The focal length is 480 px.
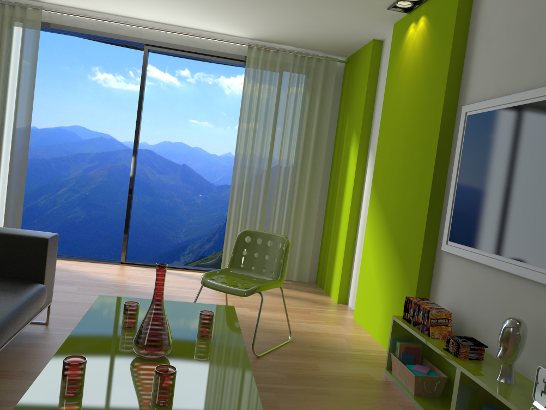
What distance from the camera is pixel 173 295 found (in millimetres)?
4388

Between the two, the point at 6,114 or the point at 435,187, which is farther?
the point at 6,114

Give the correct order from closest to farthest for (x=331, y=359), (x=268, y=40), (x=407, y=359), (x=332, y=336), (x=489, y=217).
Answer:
(x=489, y=217)
(x=407, y=359)
(x=331, y=359)
(x=332, y=336)
(x=268, y=40)

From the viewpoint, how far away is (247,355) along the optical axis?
221 centimetres

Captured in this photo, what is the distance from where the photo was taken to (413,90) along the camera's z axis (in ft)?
12.1

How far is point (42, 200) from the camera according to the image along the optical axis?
1057cm

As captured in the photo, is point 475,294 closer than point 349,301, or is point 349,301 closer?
point 475,294

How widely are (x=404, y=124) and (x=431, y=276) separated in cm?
122

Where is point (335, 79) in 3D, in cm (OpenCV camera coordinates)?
(72, -145, 560)

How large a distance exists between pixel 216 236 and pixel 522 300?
9655 millimetres

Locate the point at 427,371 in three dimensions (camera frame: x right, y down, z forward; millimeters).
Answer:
(922, 993, 2875)

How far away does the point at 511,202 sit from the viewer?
250cm

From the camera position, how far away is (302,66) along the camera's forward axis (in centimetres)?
543

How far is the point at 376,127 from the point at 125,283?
9.26 feet

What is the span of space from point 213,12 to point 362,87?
5.31ft

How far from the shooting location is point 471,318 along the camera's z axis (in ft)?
9.10

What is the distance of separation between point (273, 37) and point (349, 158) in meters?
1.50

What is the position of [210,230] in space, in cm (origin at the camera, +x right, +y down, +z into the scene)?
(-150, 61, 1165)

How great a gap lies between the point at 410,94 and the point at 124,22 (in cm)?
313

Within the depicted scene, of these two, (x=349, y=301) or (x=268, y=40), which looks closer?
(x=349, y=301)

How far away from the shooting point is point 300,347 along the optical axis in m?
3.44

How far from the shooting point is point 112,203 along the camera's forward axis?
1119 cm

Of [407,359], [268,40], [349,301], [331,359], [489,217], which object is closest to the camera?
[489,217]
